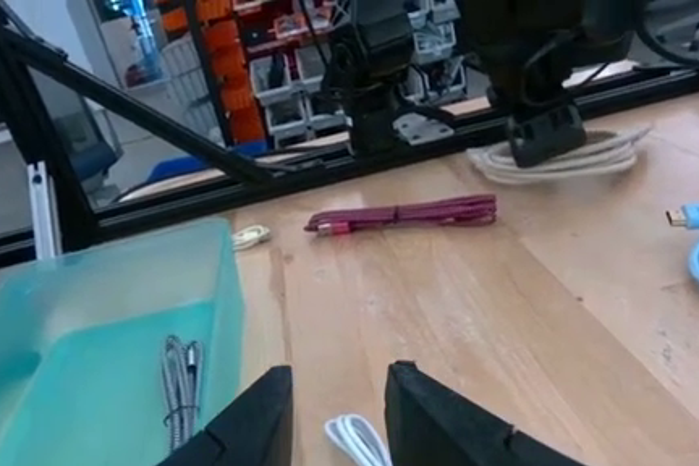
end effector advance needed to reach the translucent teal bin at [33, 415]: 0.22 m
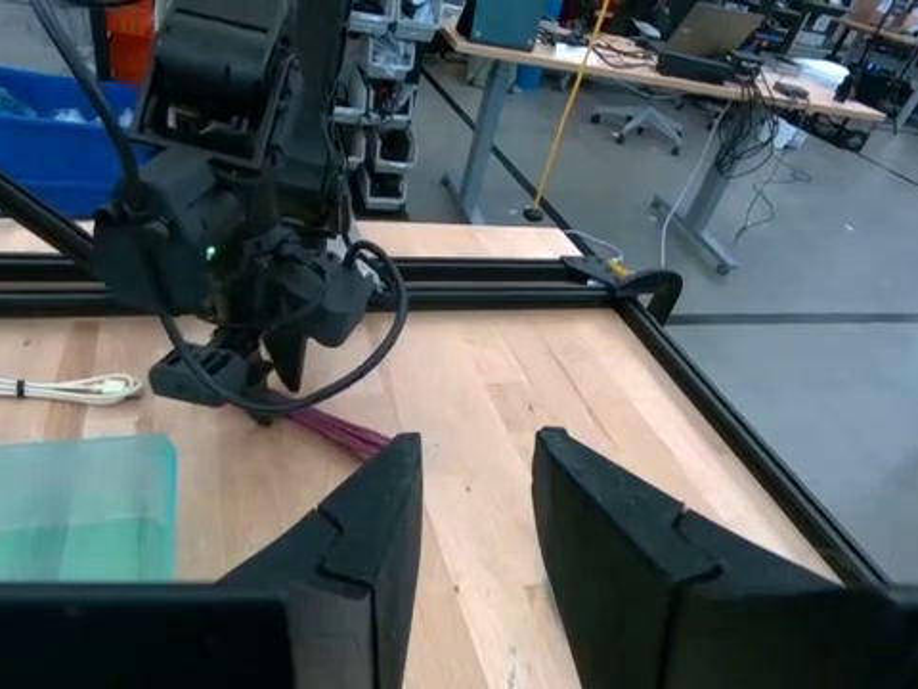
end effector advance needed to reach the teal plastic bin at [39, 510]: 0.23 m
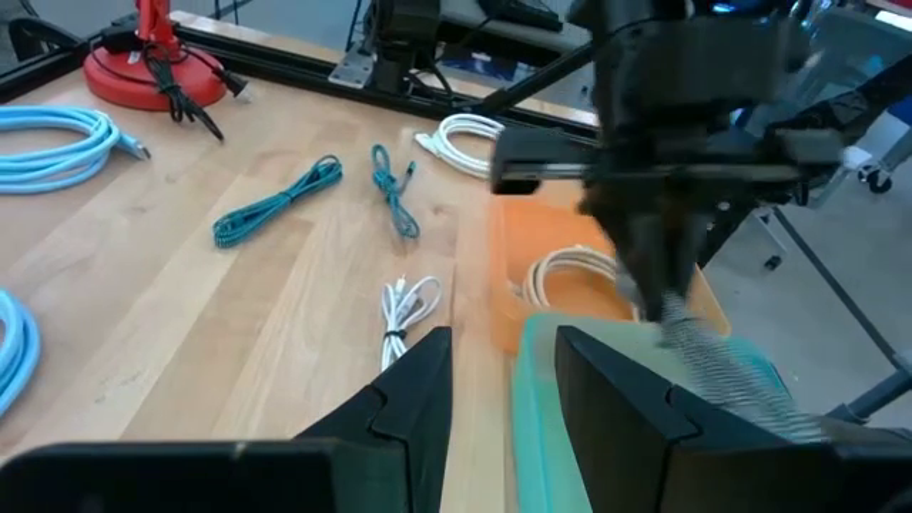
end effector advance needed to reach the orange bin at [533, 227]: 0.42 m
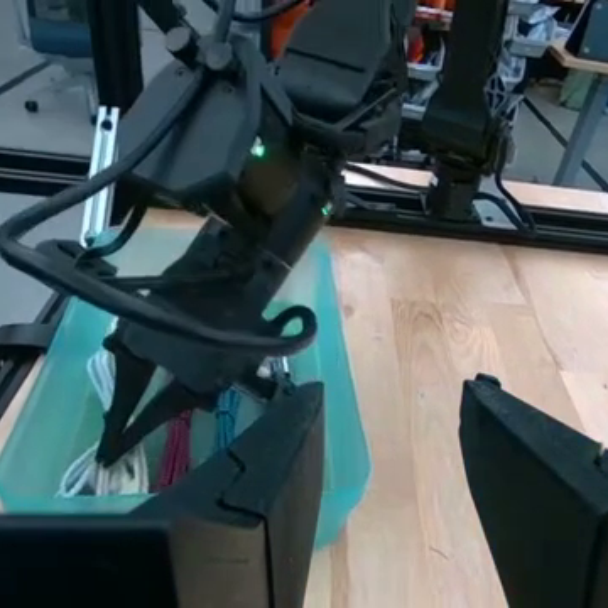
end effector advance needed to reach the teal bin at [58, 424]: 0.19 m
